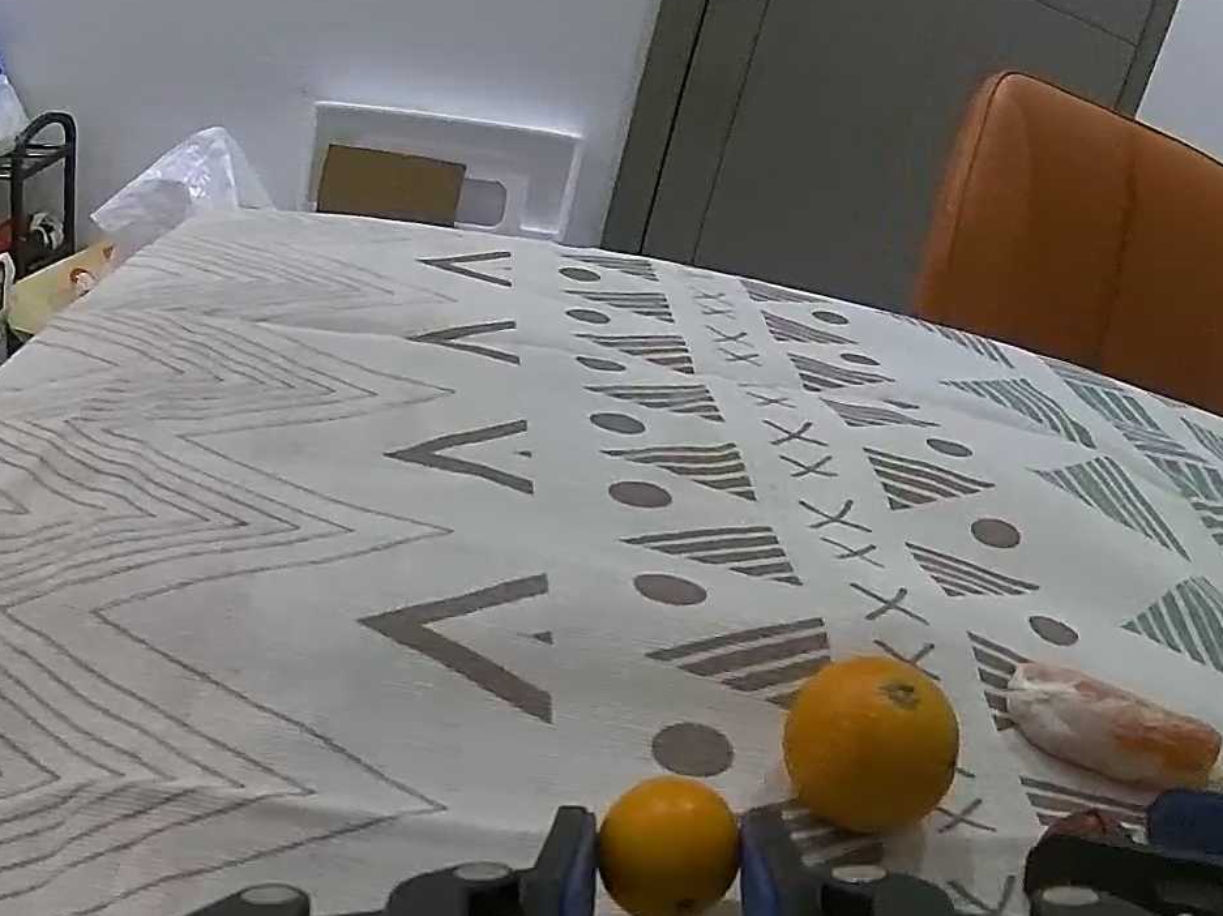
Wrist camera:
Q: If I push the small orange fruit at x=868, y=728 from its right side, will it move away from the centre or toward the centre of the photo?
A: toward the centre
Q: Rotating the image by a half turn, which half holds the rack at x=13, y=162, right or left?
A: right
